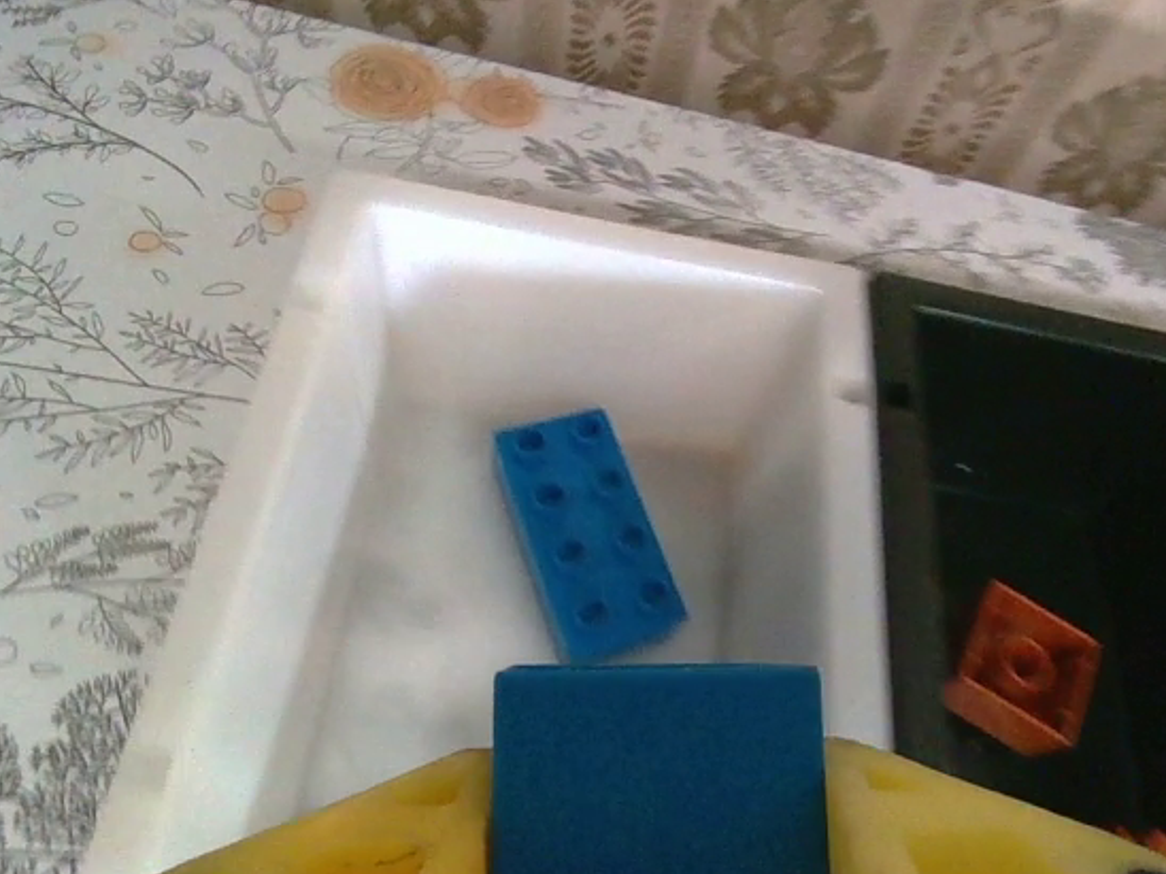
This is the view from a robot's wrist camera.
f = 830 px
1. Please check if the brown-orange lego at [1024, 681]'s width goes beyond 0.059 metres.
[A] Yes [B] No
[B] No
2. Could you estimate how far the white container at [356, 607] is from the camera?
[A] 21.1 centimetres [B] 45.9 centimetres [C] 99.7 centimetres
[A] 21.1 centimetres
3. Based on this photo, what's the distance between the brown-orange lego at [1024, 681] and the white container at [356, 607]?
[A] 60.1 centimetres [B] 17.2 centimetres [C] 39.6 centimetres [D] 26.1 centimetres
[B] 17.2 centimetres
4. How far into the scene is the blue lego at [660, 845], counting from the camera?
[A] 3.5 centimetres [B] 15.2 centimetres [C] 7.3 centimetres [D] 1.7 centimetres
[C] 7.3 centimetres
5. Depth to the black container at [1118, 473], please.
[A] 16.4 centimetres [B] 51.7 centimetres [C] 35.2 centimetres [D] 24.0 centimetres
[D] 24.0 centimetres
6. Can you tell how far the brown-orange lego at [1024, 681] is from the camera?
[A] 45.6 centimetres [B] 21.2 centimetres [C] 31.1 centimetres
[B] 21.2 centimetres
